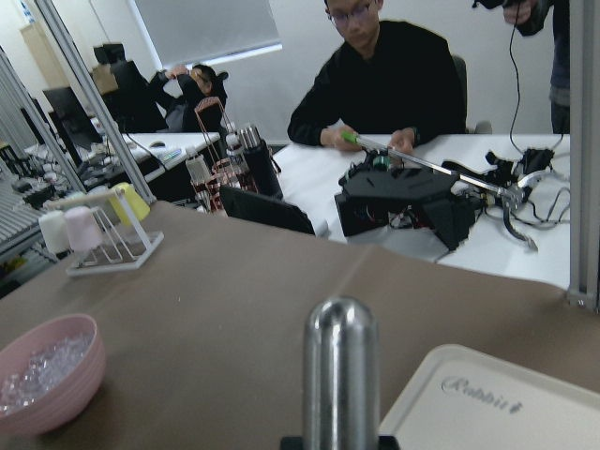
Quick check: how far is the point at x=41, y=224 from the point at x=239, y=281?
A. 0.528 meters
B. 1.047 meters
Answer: A. 0.528 meters
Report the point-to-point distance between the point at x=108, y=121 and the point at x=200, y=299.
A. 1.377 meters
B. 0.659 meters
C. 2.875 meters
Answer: B. 0.659 meters
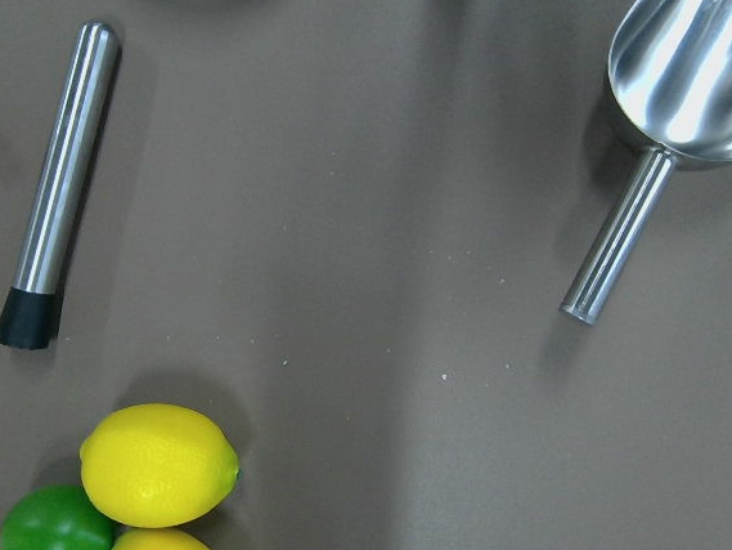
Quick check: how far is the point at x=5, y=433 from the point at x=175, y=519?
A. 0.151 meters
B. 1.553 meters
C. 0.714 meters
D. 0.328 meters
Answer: A. 0.151 meters
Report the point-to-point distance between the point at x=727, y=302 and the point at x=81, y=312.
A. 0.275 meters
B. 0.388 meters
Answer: B. 0.388 meters
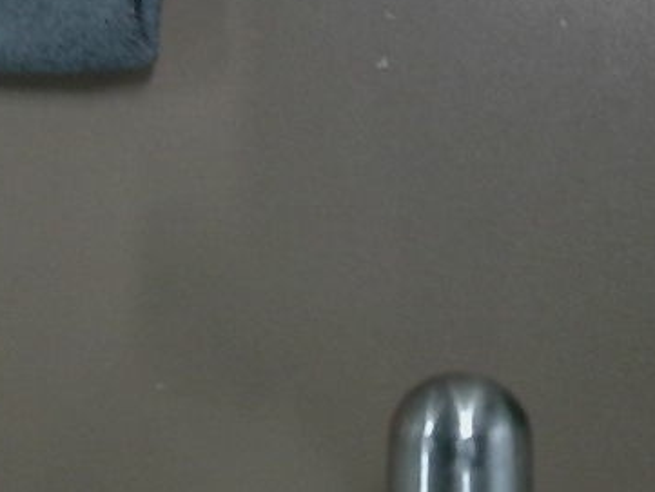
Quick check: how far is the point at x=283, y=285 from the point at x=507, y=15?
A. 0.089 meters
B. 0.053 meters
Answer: A. 0.089 meters
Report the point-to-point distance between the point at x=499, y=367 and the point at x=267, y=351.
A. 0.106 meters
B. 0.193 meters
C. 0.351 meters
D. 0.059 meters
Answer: D. 0.059 meters
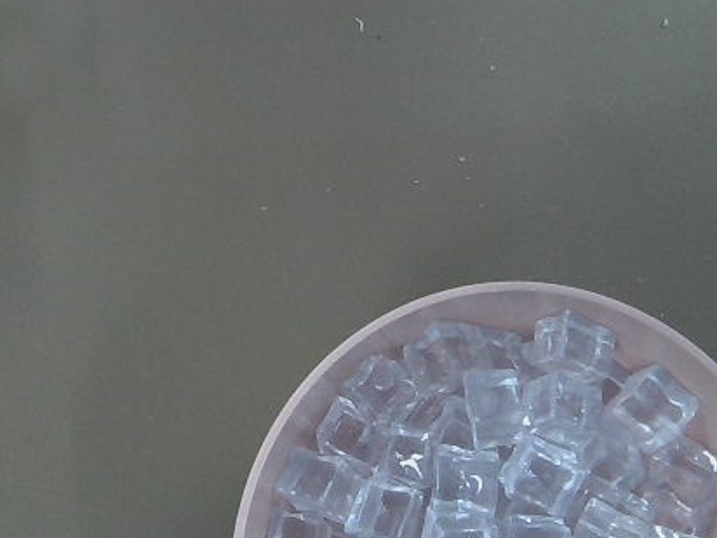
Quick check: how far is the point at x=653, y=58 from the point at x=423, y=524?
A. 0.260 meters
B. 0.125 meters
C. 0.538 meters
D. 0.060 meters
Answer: A. 0.260 meters
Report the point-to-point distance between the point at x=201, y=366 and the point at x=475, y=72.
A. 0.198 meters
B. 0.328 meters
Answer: A. 0.198 meters
